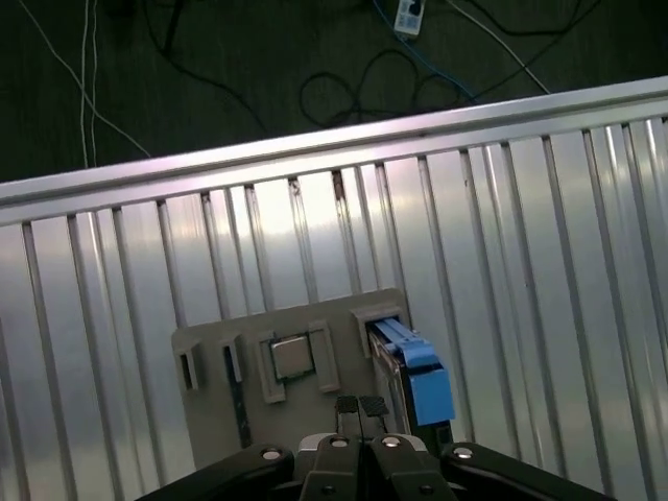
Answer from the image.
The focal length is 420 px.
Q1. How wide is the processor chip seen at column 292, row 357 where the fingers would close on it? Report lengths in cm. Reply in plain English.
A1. Measured across, the processor chip seen at column 292, row 357 comes to 3.1 cm.

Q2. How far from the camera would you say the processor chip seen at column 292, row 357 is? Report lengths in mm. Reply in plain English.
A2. The processor chip seen at column 292, row 357 sits 355 mm from the camera.

